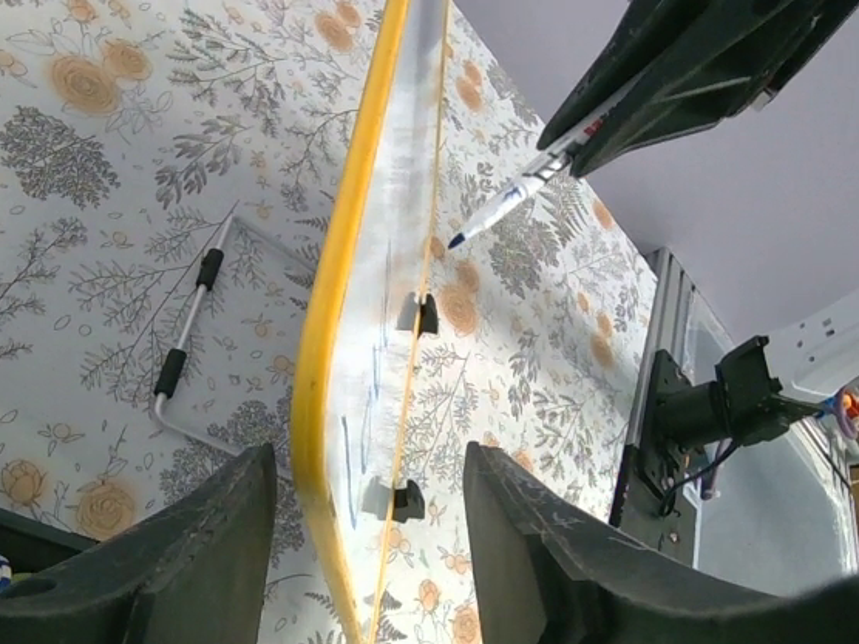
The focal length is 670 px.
Operator: is the pen at column 555, row 158 more right than the gripper fingers
True or false?
Robot: True.
Operator: How far does the hand need to go straight ahead to be even with the pen at column 555, row 158, in mm?
Robot: 148 mm.
